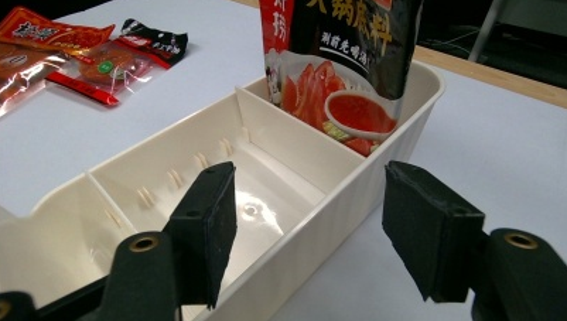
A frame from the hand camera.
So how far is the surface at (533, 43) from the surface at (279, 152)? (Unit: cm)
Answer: 211.2 cm
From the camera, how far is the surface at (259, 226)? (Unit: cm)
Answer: 22.1 cm
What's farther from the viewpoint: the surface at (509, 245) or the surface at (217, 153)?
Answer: the surface at (217, 153)
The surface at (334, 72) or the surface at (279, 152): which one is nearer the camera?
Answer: the surface at (334, 72)
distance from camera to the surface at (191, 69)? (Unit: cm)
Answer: 38.3 cm
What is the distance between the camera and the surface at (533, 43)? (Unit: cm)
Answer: 170.0 cm
